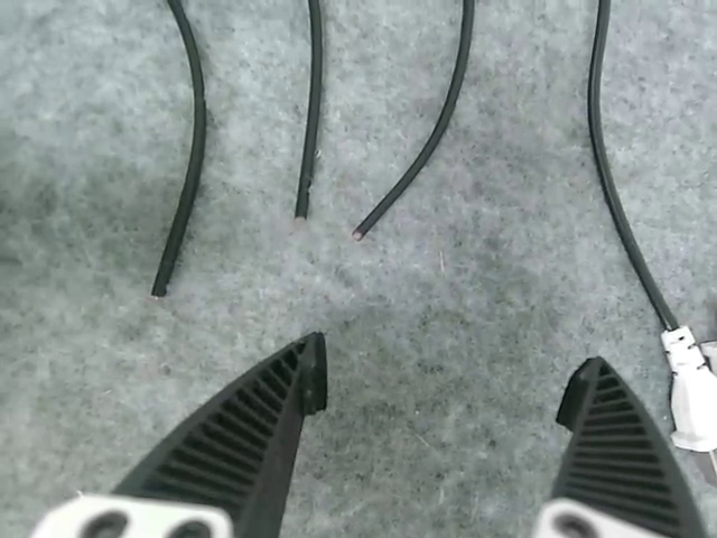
range delta the point at (565, 299) minus the point at (629, 504): 3.7 in
distance between the point at (565, 299) and the point at (629, 504): 4.0 in
straight-line distance the point at (319, 461) to the point at (31, 45): 5.8 in
viewer distance to the point at (186, 302): 5.7 in
3D distance between the point at (89, 391) and the point at (186, 302): 1.3 in
the point at (89, 391) distance from viewpoint: 5.4 in
the point at (6, 448) distance from viewpoint: 5.1 in
depth of the point at (31, 45): 5.8 in
